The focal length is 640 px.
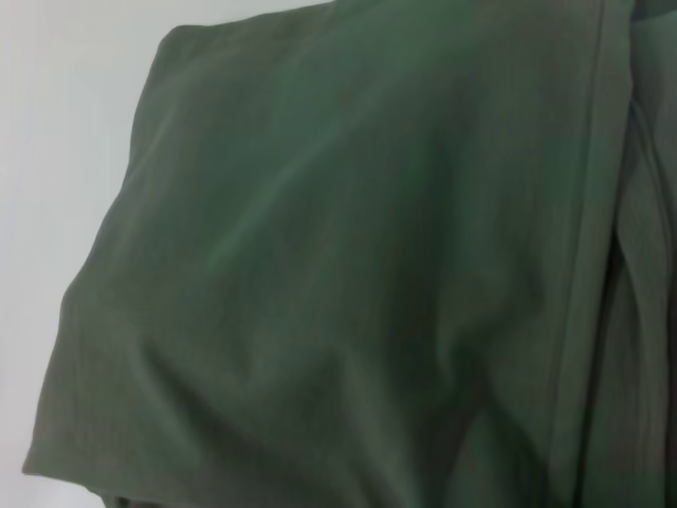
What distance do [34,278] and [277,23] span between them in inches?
7.96

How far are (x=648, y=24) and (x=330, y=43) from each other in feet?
0.438

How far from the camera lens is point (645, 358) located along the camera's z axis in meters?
0.208

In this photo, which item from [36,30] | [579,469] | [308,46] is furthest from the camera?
[36,30]

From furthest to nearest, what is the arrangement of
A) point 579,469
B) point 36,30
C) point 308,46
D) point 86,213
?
point 36,30 > point 86,213 > point 308,46 > point 579,469

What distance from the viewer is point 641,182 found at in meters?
0.222

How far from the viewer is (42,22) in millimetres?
446

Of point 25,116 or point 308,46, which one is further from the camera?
point 25,116

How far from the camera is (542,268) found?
0.230 m

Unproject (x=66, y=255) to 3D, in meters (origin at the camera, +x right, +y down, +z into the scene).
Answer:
(-0.159, 0.000, 0.368)

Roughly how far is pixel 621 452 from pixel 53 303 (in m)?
0.298

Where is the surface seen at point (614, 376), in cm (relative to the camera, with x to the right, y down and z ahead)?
(8.8, 4.0, 21.2)

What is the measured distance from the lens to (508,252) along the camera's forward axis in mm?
233

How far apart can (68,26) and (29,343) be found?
0.212 metres

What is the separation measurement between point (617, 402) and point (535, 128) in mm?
101

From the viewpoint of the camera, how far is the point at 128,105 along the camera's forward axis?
0.377 meters

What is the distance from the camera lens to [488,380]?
23.0 centimetres

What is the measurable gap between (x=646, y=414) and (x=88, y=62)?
369 mm

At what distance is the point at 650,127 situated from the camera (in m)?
0.227

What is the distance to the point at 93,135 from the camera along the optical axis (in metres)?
0.385

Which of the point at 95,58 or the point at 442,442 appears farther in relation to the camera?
the point at 95,58

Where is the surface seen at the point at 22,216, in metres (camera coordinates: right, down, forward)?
(-0.197, -0.024, 0.397)

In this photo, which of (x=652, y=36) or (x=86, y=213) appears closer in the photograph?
(x=652, y=36)
